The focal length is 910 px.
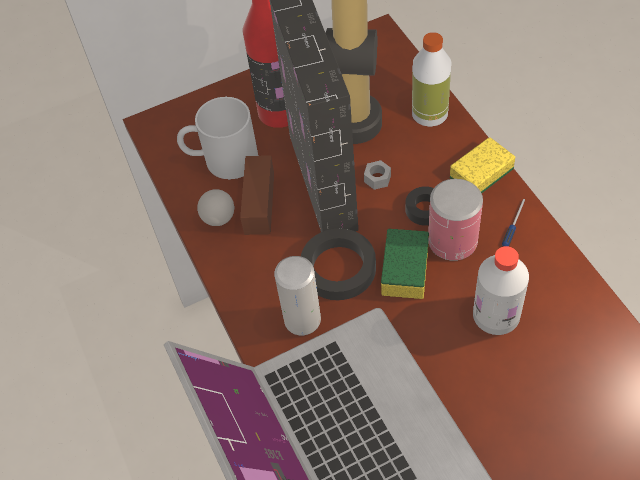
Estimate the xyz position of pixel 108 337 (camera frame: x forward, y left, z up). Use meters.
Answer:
(2.279, 0.530, -0.244)

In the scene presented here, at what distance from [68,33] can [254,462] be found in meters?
2.20

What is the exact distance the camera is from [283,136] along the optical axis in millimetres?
1515

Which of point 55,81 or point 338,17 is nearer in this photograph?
point 338,17

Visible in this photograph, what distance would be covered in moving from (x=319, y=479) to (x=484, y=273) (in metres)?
0.34

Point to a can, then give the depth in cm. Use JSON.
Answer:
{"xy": [298, 295], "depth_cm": 120.5}

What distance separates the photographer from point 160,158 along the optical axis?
1.51 meters

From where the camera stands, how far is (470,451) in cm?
117.3

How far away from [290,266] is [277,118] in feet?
1.26

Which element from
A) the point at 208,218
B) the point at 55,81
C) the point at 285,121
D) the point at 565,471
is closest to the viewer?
the point at 565,471

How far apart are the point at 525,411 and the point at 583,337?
143 millimetres

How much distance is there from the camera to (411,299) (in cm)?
132.1

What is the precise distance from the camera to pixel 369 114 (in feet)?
4.86

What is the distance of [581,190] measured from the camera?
95.69 inches

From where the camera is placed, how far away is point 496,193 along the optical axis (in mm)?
1417

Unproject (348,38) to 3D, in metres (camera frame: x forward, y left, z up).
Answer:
(1.334, -0.042, 0.296)

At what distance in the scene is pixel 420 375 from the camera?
123.9 cm

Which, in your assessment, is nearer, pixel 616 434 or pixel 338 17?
pixel 616 434
